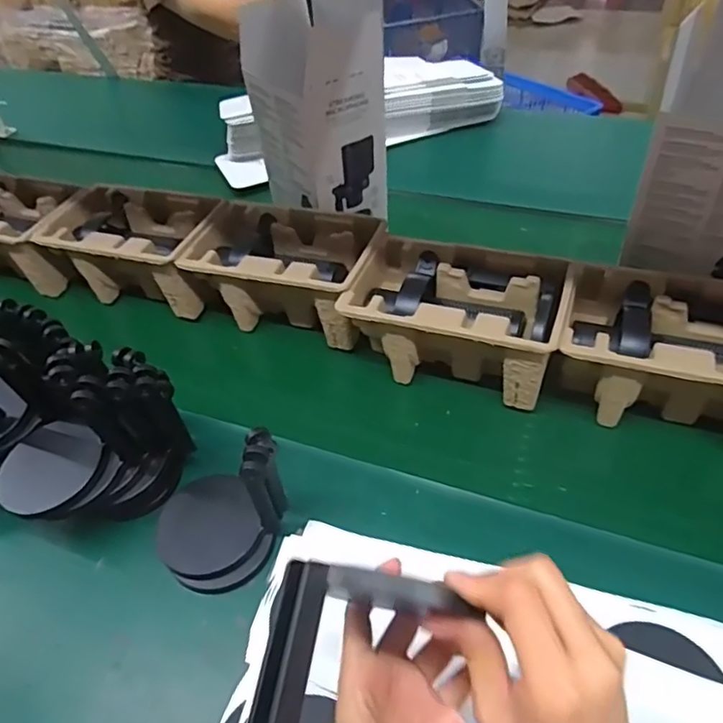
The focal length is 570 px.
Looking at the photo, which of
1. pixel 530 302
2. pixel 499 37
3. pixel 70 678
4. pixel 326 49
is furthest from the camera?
pixel 499 37

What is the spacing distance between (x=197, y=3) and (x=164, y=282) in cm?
83.9

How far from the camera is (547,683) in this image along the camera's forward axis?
228mm

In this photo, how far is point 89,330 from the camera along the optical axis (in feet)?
2.780

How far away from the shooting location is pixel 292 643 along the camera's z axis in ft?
0.788

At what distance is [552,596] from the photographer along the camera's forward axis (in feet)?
0.798

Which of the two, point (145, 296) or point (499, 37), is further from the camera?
point (499, 37)

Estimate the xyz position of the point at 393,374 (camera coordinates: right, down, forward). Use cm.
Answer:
(3.7, 1.5, 66.0)

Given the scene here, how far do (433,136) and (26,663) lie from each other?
100.3 centimetres

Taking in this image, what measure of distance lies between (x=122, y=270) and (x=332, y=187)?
29.6 centimetres

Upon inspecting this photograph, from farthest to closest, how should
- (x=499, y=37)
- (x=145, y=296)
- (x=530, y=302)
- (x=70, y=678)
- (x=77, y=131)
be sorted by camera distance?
(x=77, y=131) → (x=499, y=37) → (x=145, y=296) → (x=530, y=302) → (x=70, y=678)

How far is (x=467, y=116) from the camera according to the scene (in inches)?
42.09

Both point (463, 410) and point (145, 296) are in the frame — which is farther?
point (145, 296)

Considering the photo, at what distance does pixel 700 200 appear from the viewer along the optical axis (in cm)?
61.8

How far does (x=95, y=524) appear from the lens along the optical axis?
563mm

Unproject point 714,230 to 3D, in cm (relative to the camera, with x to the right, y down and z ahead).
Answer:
(39.2, -14.6, 63.6)

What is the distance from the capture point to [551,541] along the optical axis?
0.507 metres

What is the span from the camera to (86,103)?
56.25 inches

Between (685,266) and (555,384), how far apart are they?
22.4 cm

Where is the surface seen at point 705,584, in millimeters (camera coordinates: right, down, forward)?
(272, 176, 453)

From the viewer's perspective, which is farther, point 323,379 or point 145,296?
point 145,296

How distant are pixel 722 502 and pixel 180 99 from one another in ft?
4.776

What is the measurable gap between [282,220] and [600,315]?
0.400 m
